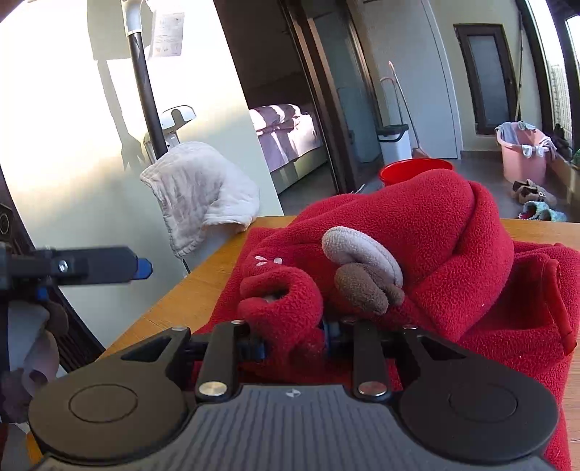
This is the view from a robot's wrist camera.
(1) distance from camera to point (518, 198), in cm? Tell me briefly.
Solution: Point (518, 198) appears at a camera distance of 113 cm.
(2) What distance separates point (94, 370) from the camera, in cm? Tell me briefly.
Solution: Measured from the camera, point (94, 370) is 5 cm away.
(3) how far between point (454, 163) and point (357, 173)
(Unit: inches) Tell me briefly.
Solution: In the real scene, point (454, 163) and point (357, 173) are separated by 35 in, point to point.
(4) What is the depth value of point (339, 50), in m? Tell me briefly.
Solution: In this image, the depth of point (339, 50) is roughly 1.68 m.
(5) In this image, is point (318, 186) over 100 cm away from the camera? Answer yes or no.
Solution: Yes
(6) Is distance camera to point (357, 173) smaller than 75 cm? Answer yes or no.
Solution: No
